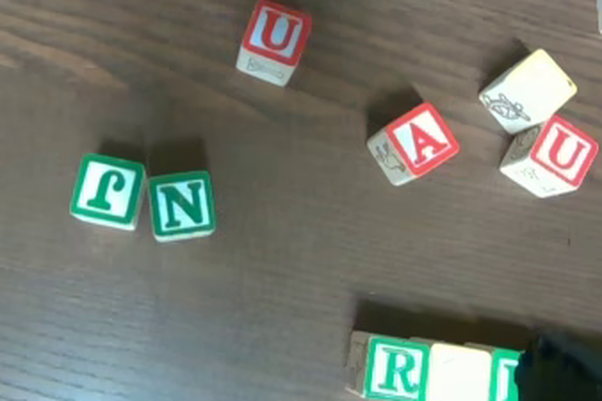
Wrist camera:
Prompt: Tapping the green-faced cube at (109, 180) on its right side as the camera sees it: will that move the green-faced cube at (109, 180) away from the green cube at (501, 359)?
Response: yes

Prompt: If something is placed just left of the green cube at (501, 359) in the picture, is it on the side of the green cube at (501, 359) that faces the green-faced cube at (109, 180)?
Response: yes

